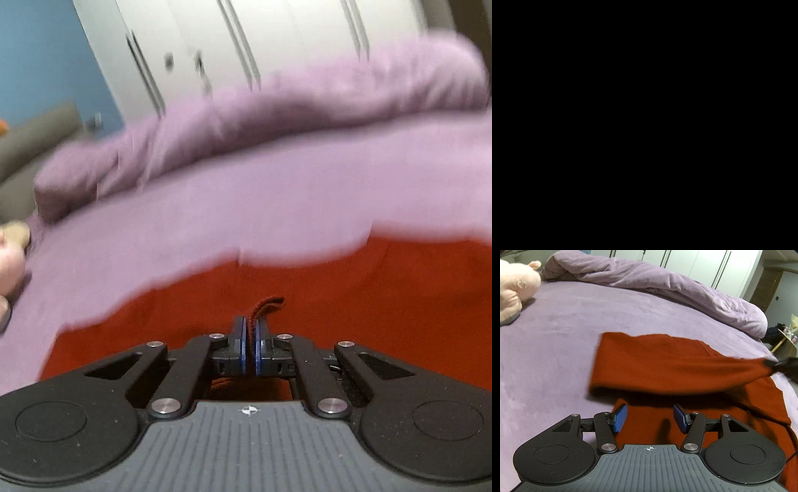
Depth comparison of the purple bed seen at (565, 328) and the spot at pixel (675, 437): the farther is the purple bed seen at (565, 328).
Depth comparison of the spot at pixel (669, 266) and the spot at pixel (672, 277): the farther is the spot at pixel (669, 266).
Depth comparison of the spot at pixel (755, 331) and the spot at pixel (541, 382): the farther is the spot at pixel (755, 331).
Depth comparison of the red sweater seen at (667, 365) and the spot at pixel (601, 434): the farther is the red sweater seen at (667, 365).
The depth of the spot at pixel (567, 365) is 7.8 inches.
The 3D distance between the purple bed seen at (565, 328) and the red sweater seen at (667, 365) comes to 9.7 inches.
